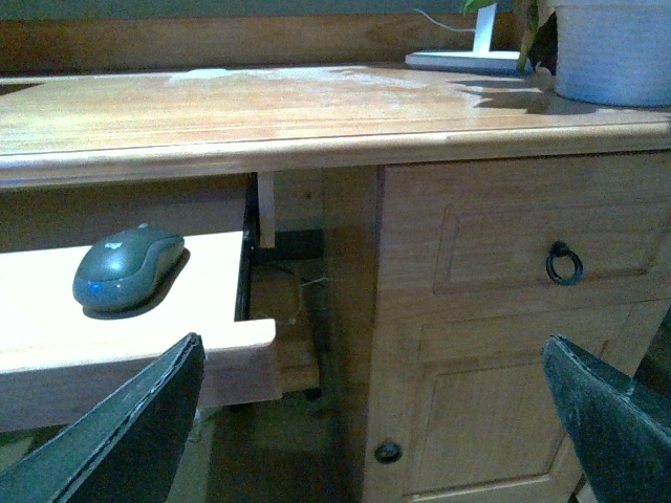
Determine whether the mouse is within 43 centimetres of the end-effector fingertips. Yep.
